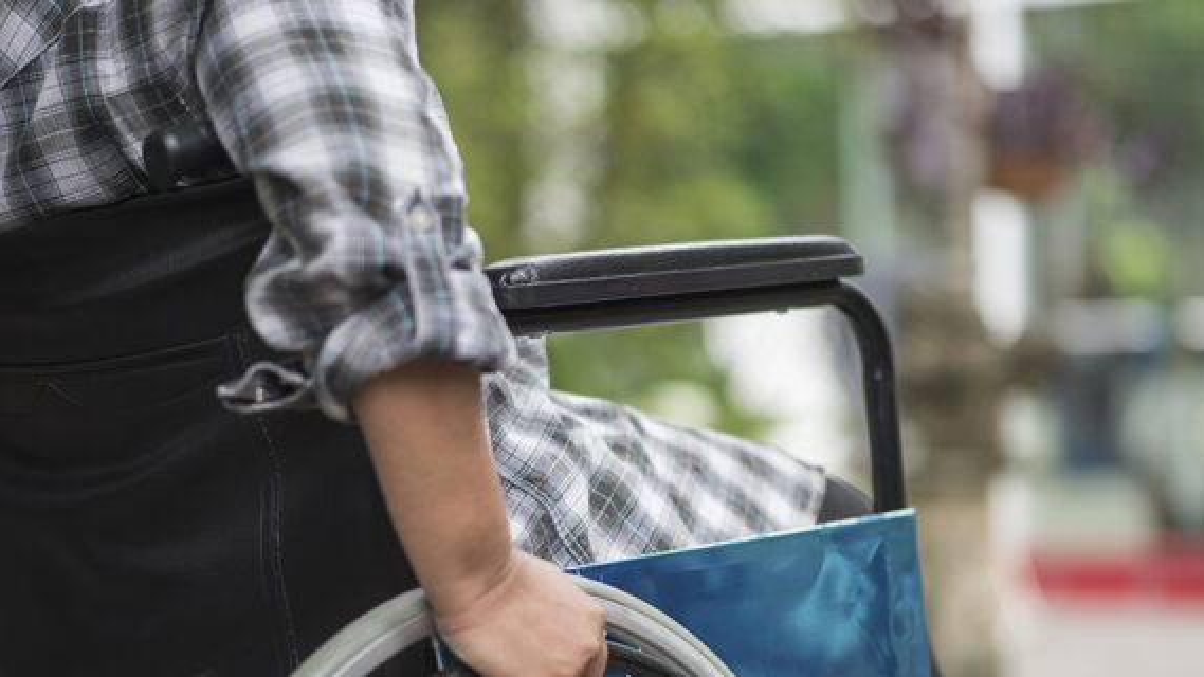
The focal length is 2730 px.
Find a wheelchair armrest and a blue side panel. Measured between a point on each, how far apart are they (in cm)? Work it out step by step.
Wheelchair armrest: pixel (665, 282), depth ≈ 159.1 cm
Blue side panel: pixel (752, 633), depth ≈ 164.5 cm
Difference across the image ≈ 21.5 cm
Depth difference = 164.5 - 159.1 = 5.4 cm
Distance = √(difference across the image² + depth difference²) = √(21.5² + 5.4²) = 22.2 cm
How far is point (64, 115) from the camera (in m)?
1.463
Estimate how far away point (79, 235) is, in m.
1.487
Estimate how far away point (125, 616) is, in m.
1.532
